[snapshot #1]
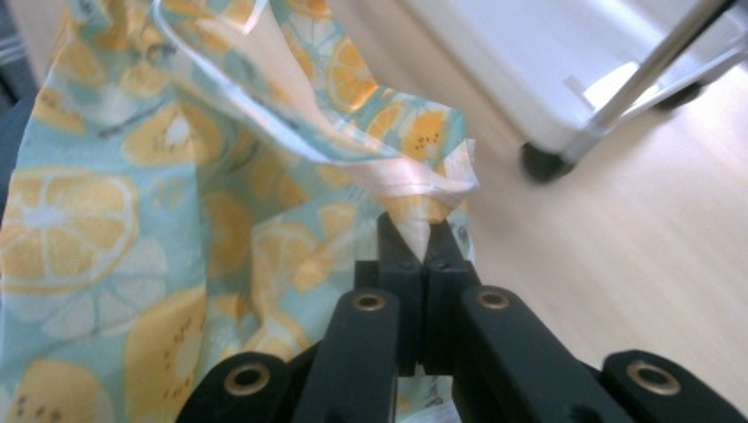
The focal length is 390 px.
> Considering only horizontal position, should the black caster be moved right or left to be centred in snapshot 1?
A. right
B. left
B
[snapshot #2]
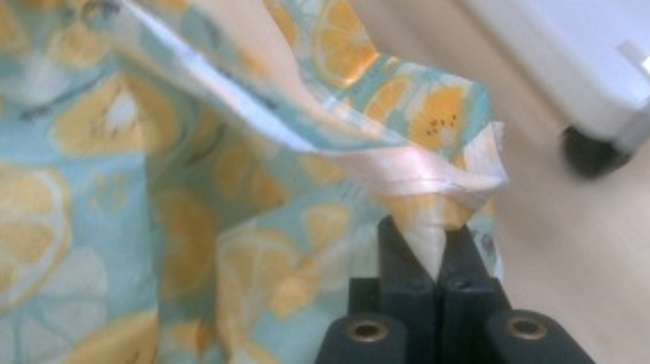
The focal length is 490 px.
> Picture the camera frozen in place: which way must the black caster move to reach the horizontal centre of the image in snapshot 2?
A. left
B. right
A
